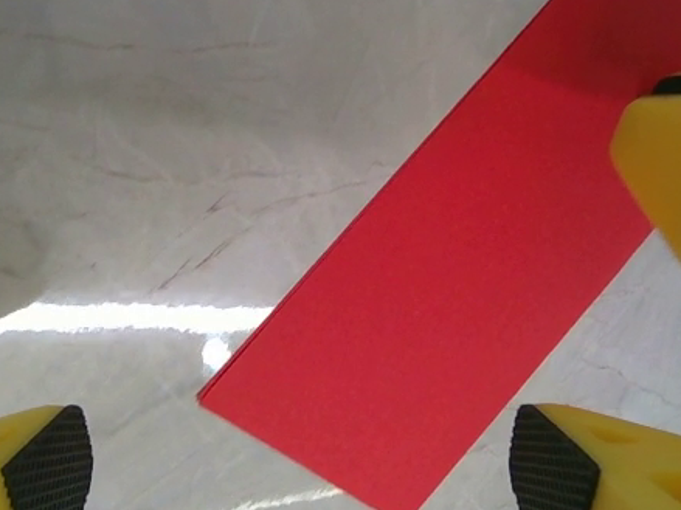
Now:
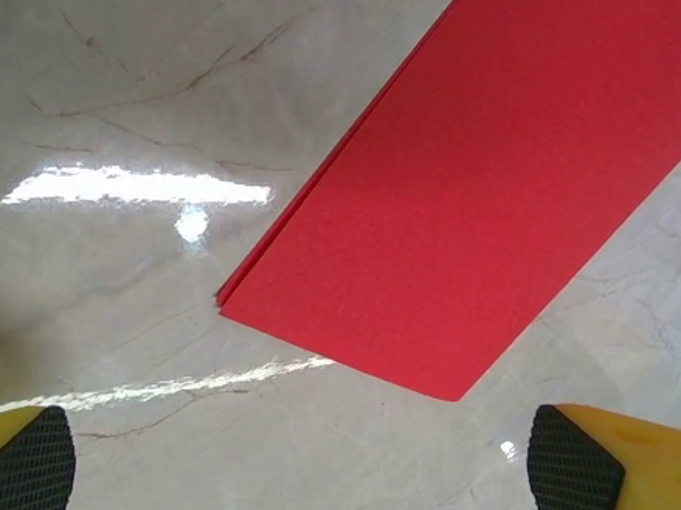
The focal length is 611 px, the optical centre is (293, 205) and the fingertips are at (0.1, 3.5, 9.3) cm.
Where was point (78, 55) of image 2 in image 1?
[86, 276]
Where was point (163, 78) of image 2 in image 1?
[142, 283]
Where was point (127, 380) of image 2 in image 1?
[118, 505]
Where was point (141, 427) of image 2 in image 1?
out of view
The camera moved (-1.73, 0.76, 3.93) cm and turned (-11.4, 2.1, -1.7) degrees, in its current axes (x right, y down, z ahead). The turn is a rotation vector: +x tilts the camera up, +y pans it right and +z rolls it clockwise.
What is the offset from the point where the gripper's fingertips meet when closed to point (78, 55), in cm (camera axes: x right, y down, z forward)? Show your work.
Match in image 1: (86, 276)
Lens distortion: small
Corrected for the turn = (86, 276) rotated by (11.4, -2.1, 1.7) degrees = (61, 148)
Shift in y = 148 - 55 = 93 px
Pixels from centre = 148 - 205 = -57 px
Depth = (focal length × move down - pixels from centre × move ahead) / shift = (611 × 0.76 - (-57) × 3.93) / 93 = (464.36 - (-224.01)) / 93 = 688.37 / 93 = 7.4 cm
Right of the camera = (x - centre x) × depth / focal length = (78 - 293) × 7.4 / 611 = -2.6 cm
Down from the camera = (y - centre y) × depth / focal length = (55 - 205) × 7.4 / 611 = -1.8 cm
From the fingertips = (right, down, depth) - fingertips = (-2.6, -1.8, 7.4) - (0.1, 3.5, 9.3) = (-2.7, -5.3, -1.9) cm
Between the fingers? no
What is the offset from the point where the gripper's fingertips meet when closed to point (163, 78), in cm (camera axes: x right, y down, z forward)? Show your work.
Match in image 1: (142, 283)
Lens distortion: small
Corrected for the turn = (142, 283) rotated by (11.4, -2.1, 1.7) degrees = (118, 156)
Shift in y = 156 - 78 = 78 px
Pixels from centre = 156 - 205 = -49 px
Depth = (focal length × move down - pixels from centre × move ahead) / shift = (611 × 0.76 - (-49) × 3.93) / 78 = (464.36 - (-192.57)) / 78 = 656.93 / 78 = 8.4 cm
Right of the camera = (x - centre x) × depth / focal length = (163 - 293) × 8.4 / 611 = -1.8 cm
Down from the camera = (y - centre y) × depth / focal length = (78 - 205) × 8.4 / 611 = -1.7 cm
From the fingertips = (right, down, depth) - fingertips = (-1.8, -1.7, 8.4) - (0.1, 3.5, 9.3) = (-1.9, -5.2, -0.9) cm
Between the fingers? no
